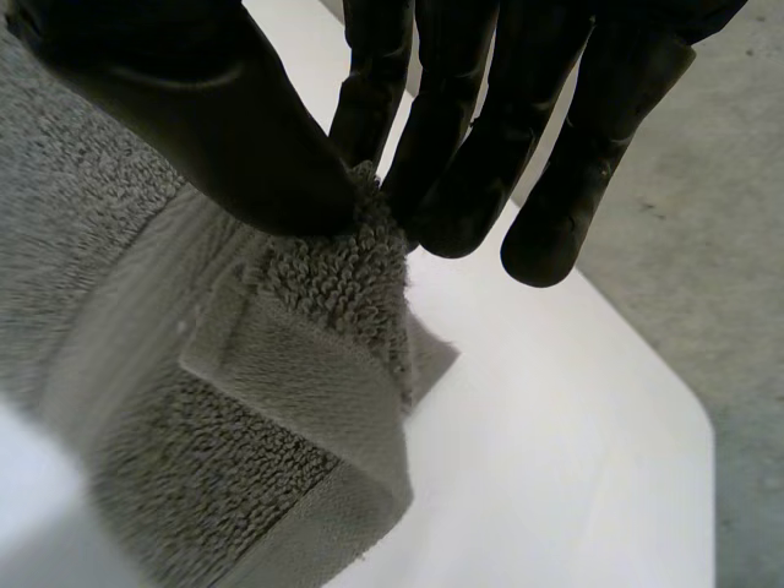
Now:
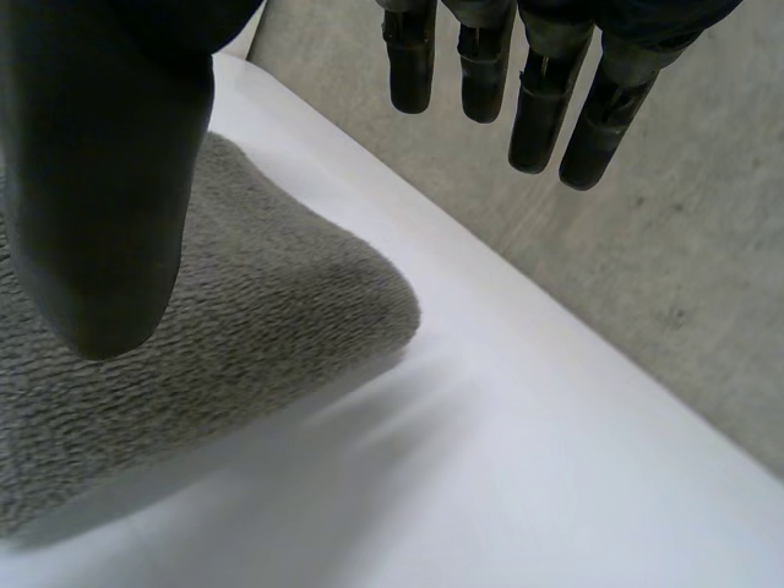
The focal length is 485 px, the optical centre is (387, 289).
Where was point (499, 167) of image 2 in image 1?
out of view
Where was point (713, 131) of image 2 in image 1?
out of view
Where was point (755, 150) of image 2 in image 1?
out of view
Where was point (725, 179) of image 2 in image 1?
out of view
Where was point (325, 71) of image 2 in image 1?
out of view
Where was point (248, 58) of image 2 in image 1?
out of view
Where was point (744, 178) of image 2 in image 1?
out of view
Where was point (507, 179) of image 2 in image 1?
out of view
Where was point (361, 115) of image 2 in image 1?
out of view
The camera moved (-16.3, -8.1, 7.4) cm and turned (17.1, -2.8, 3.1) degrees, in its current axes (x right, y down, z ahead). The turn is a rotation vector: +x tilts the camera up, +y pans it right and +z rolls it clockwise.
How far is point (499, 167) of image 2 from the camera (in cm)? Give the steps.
Same point in image 1: out of view, so can't triangulate
Depth by eye: about 63.1 cm
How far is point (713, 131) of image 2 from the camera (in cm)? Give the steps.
Same point in image 1: out of view, so can't triangulate
Depth by eye: about 49.9 cm
